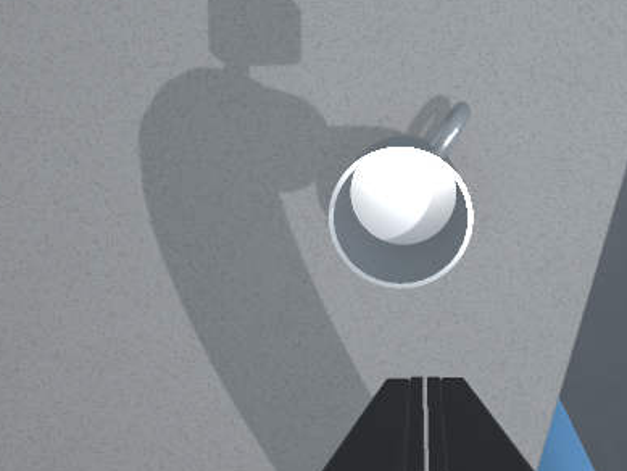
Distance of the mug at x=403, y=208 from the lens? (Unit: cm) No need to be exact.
~42 centimeters
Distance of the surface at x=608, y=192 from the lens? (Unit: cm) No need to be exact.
~39 centimeters
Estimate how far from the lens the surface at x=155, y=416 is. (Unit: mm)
~502 millimeters
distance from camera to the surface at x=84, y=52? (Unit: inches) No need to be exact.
~17 inches
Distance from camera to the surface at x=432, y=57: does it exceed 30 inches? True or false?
False
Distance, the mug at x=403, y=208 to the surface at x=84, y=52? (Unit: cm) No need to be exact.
~26 centimeters
